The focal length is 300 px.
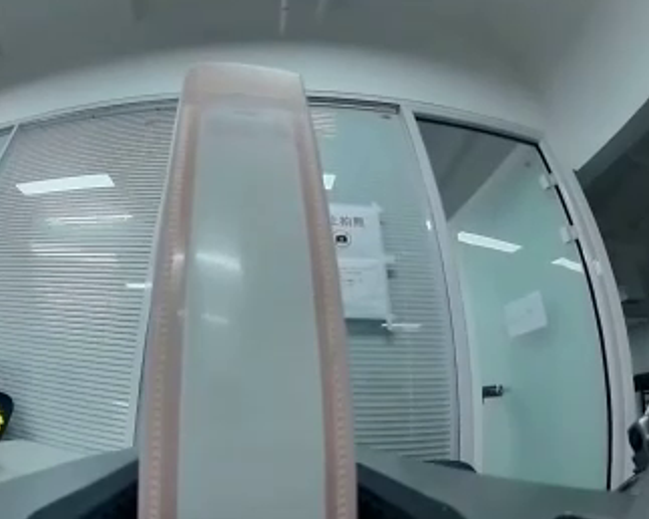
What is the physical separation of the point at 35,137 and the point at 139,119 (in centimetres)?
65.8

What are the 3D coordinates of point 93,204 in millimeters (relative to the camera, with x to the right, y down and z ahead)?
(-944, -264, 1030)

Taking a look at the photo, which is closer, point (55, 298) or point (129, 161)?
point (55, 298)

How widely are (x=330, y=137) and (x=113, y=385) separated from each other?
1348mm

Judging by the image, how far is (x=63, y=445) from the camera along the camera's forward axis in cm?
62.3

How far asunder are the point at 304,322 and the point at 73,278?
1210 millimetres

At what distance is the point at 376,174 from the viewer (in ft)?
4.415

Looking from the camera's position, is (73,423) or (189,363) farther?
(73,423)

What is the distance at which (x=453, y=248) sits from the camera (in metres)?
1.225

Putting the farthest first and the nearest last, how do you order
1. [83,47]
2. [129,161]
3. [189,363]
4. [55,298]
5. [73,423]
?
[83,47]
[129,161]
[55,298]
[73,423]
[189,363]

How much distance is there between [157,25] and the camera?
174.2 centimetres

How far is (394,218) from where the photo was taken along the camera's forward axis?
1256 millimetres

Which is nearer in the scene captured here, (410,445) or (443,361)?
(410,445)

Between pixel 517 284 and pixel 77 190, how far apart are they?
2.575 metres

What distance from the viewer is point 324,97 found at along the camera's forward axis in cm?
148.8

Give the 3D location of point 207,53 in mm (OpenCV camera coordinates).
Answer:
(-629, -1281, 1599)

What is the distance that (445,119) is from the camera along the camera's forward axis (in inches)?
64.11

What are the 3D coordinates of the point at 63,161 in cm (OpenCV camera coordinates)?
(-122.2, -52.8, 110.5)

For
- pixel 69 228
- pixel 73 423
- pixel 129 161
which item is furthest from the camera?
pixel 129 161

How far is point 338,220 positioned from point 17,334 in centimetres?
132.6

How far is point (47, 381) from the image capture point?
697 millimetres

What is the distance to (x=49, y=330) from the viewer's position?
0.773 meters

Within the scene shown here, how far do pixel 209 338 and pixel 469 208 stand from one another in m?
2.161
